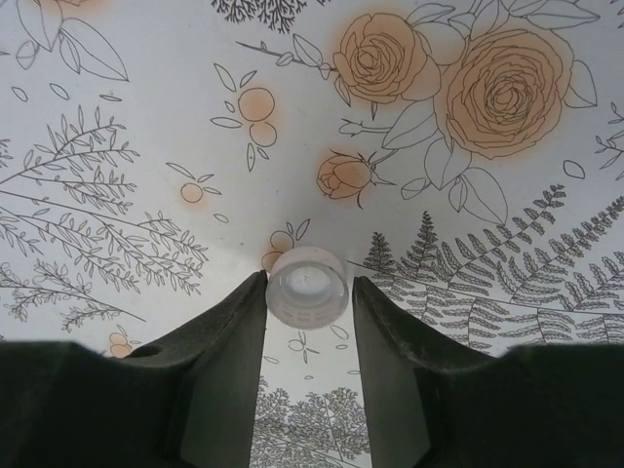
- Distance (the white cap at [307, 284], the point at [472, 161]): 71 mm
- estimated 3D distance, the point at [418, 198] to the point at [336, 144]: 35 mm
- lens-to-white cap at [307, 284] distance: 137 mm
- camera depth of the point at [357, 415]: 185 mm
